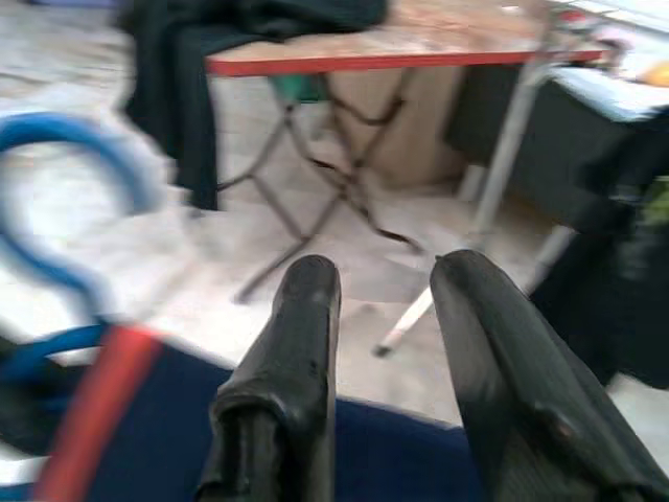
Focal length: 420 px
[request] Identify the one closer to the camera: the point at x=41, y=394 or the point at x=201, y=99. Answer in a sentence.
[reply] Of the point at x=41, y=394 and the point at x=201, y=99, the shallower in depth is the point at x=41, y=394.
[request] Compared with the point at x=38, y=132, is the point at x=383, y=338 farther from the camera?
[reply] yes
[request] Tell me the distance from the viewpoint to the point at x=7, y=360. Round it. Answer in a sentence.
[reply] As far as I can tell, the point at x=7, y=360 is 0.19 m from the camera.
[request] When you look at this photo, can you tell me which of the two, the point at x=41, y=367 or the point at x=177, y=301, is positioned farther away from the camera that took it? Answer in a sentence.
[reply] Of the point at x=41, y=367 and the point at x=177, y=301, the camera is farther from the point at x=177, y=301.
